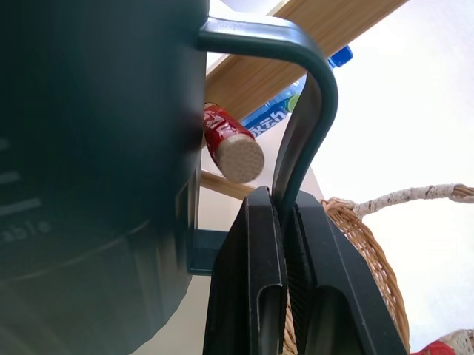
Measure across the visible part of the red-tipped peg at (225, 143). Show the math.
Physical size ≈ 1.0 cm
Edges: (210, 154), (246, 130)
Size in pixels = √((246 − 210)² + (154 − 130)²) = 43 px
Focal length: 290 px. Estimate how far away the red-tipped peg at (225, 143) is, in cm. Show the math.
Depth = focal length × physical size / size in pixels = 290 × 1.0 / 43 = 6.7 cm
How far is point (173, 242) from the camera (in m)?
0.09
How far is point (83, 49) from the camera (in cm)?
4.6
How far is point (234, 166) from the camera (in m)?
0.07
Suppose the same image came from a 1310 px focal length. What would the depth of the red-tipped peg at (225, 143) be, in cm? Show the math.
Depth = focal length × physical size / size in pixels = 1310 × 1.0 / 43 = 30.5 cm
